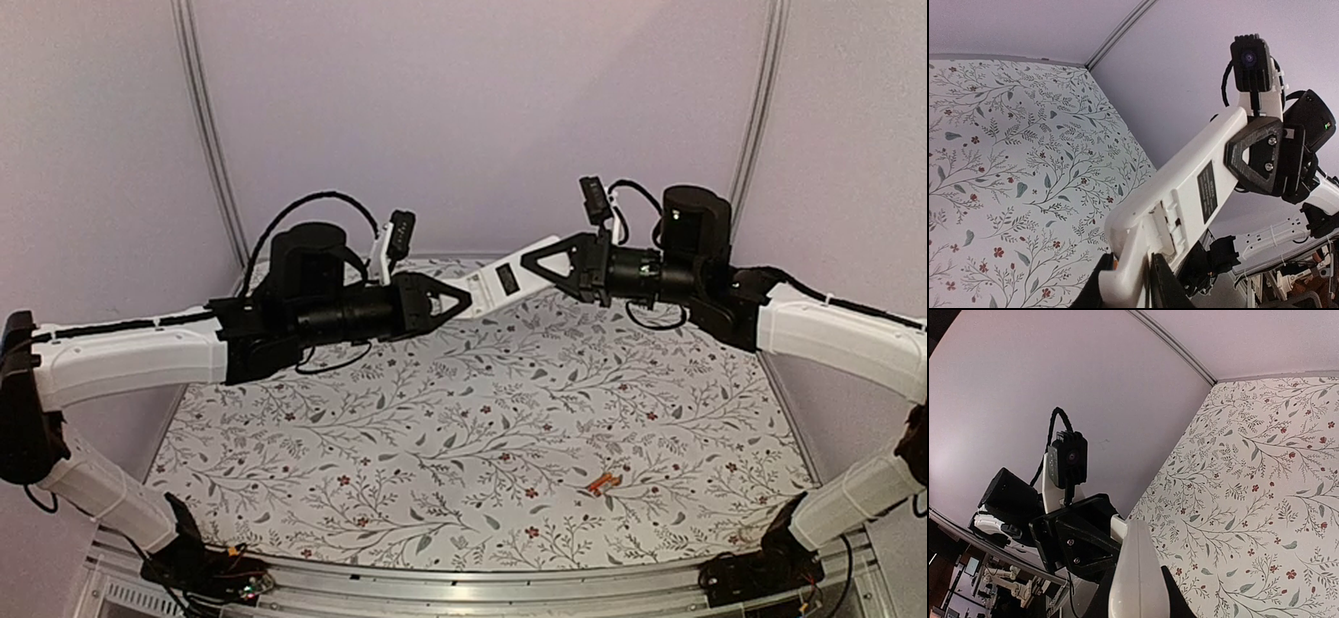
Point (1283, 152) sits 0.165 meters from the camera.
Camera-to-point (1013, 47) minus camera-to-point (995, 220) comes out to 0.219 meters.
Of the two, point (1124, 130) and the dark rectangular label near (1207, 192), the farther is point (1124, 130).
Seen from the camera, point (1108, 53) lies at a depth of 0.791 meters.
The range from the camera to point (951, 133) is 0.293 meters.
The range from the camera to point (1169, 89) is 0.706 meters.
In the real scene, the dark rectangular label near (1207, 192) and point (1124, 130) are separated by 0.609 meters, point to point.
